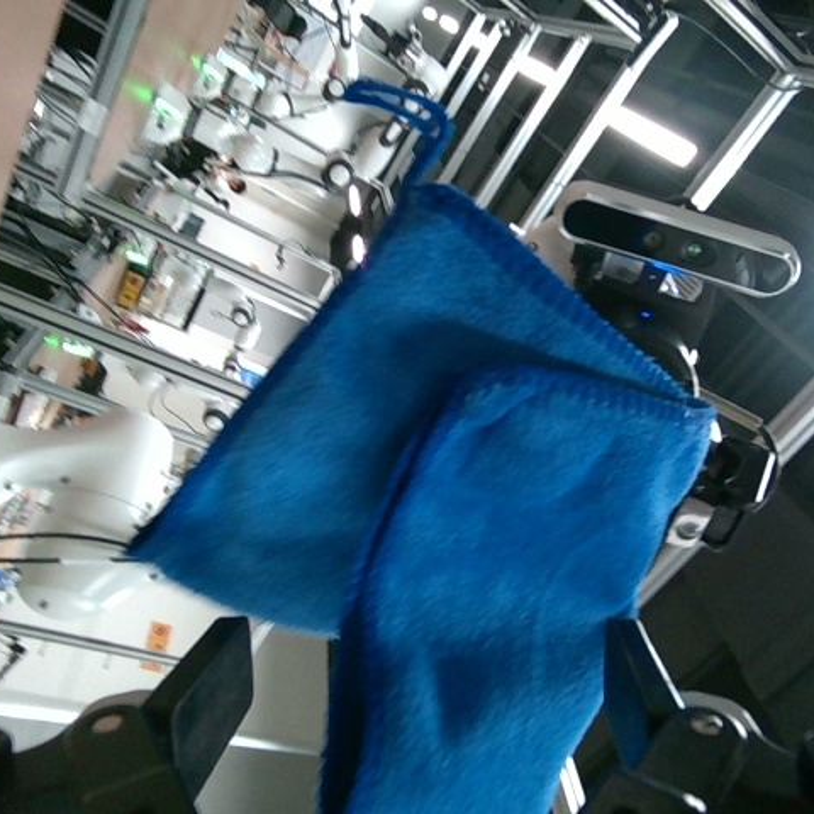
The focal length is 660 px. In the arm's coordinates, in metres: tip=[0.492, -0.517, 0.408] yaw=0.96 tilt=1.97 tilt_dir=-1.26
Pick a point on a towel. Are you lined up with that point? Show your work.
Towel: at (448, 484)
Where the gripper would land if lowered vertically: (322, 636)
Error right in the image ≈ 0.041 m
Error up in the image ≈ -0.022 m (as if seen from straight overhead; perspective puts the point's pixel above the landing spot)
Image right, in the arm's axes = (cos(yaw), sin(yaw)) = (cos(0.96), sin(0.96)) = (0.574, 0.819)
Image up, in the arm's axes = (-sin(yaw), cos(yaw)) = (-0.819, 0.574)
Move = error right · image right + error up · image up = 0.041 · (0.574, 0.819) + (-0.022) · (-0.819, 0.574) = (0.042, 0.021) m
New position = tip + move = (0.492, -0.517) + (0.042, 0.021) = (0.534, -0.496) m
Length of the move = √(0.042² + 0.021²) = 0.047 m
Lined up (within 0.02 m)? 0.047 ≥ 0.02, so no
